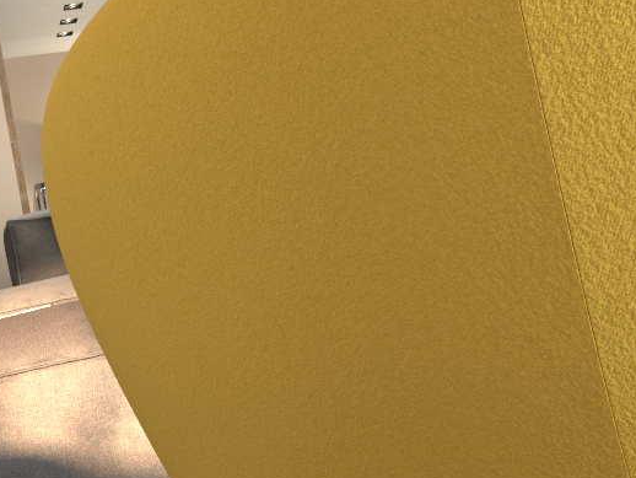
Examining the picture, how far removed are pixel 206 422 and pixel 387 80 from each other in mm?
447

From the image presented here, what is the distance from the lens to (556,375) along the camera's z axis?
817 mm

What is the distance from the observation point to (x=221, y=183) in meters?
0.92

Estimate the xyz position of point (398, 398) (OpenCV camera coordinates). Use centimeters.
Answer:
(7, 13, 90)

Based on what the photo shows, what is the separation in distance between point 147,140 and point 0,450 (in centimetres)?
180

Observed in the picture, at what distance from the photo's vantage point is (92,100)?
1013 mm

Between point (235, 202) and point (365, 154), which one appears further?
point (235, 202)

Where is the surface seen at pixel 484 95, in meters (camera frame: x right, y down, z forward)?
(0.12, -0.10, 0.76)

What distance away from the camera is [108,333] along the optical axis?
1198mm

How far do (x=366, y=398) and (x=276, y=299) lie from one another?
0.11 metres

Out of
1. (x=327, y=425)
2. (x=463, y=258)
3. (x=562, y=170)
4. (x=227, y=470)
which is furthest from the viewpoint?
(x=227, y=470)

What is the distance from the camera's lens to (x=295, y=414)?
38.6 inches

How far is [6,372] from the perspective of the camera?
260cm

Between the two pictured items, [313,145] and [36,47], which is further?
[36,47]

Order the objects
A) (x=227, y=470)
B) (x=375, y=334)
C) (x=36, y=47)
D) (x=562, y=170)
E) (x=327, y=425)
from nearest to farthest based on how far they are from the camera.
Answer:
(x=562, y=170), (x=375, y=334), (x=327, y=425), (x=227, y=470), (x=36, y=47)

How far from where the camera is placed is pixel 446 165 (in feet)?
2.60

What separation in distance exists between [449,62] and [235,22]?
0.62 ft

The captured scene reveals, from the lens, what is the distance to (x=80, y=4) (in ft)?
35.2

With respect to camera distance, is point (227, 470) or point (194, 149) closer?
point (194, 149)

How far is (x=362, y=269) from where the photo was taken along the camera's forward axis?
866 millimetres

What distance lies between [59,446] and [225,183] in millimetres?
1839

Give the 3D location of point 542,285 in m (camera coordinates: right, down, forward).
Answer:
(0.16, 0.03, 0.79)

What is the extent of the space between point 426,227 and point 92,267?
454mm
